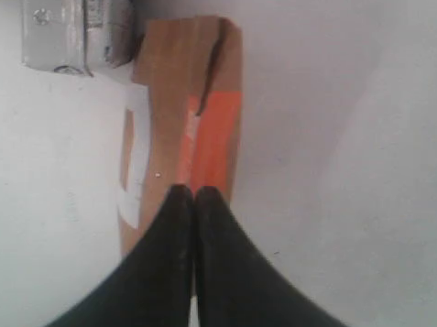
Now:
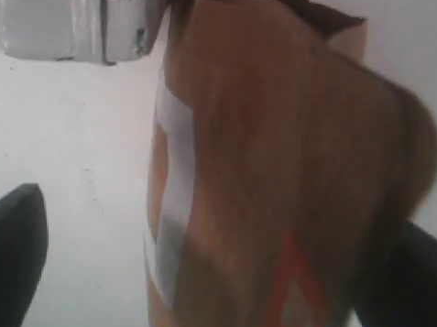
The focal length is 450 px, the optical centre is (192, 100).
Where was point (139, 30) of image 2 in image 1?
[107, 47]
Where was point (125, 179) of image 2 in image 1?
[100, 199]
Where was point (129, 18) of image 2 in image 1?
[101, 40]
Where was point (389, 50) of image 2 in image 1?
[293, 87]
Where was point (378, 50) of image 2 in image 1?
[285, 87]
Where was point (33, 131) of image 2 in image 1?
[26, 161]
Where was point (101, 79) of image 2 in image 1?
[81, 116]
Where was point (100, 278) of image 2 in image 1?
[77, 294]
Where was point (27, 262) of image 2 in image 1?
on the gripper
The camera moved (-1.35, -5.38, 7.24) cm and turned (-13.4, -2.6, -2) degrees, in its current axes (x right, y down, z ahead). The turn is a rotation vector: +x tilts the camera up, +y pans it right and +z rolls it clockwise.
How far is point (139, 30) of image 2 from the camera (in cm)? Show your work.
Match in image 1: (107, 47)
Lens distortion: small
Corrected for the turn = (107, 47) rotated by (13.4, 2.6, 2) degrees = (128, -67)
Disparity in y = -67 − 30 = -97 px
Pixels from centre = -67 − 100 = -167 px
Depth = (focal length × move down − pixels from centre × move ahead) ÷ disparity = (450 × (-5.38) − (-167) × 7.24) ÷ (-97) = (-2421 − (-1209.08)) ÷ (-97) = -1211.92 ÷ (-97) = 12.5 cm
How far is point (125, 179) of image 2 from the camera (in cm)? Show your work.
Match in image 1: (100, 199)
Lens distortion: small
Corrected for the turn = (100, 199) rotated by (13.4, 2.6, 2) degrees = (122, 89)
Disparity in y = 89 − 179 = -90 px
Pixels from centre = 89 − 100 = -11 px
Depth = (focal length × move down − pixels from centre × move ahead) ÷ disparity = (450 × (-5.38) − (-11) × 7.24) ÷ (-90) = (-2421 − (-79.64)) ÷ (-90) = -2341.36 ÷ (-90) = 26.0 cm
